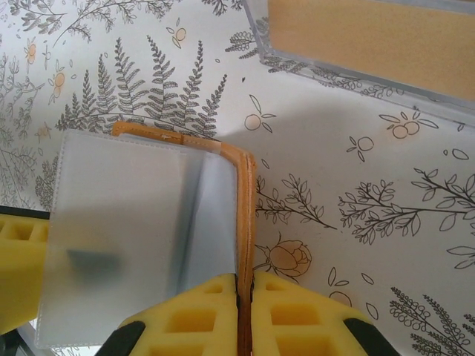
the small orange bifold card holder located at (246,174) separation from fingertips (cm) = 4
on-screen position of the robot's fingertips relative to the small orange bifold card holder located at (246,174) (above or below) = below
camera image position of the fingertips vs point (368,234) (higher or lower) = lower
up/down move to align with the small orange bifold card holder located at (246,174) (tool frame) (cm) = up: 3
